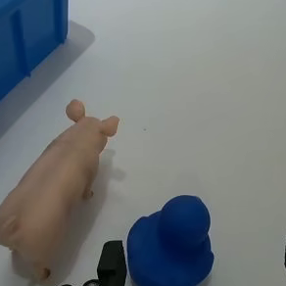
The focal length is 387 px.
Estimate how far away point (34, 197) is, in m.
0.170
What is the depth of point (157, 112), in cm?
29.0
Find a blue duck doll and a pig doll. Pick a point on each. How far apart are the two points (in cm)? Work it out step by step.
Blue duck doll: pixel (169, 244), depth ≈ 18.5 cm
Pig doll: pixel (54, 189), depth ≈ 17.6 cm
Difference in the image plane ≈ 5.9 cm
Depth difference = 18.5 − 17.6 = 0.9 cm
Straight-line distance = √(difference in the image plane² + depth difference²) = √(5.9² + 0.9²) = 6.0 cm
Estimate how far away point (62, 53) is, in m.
0.305
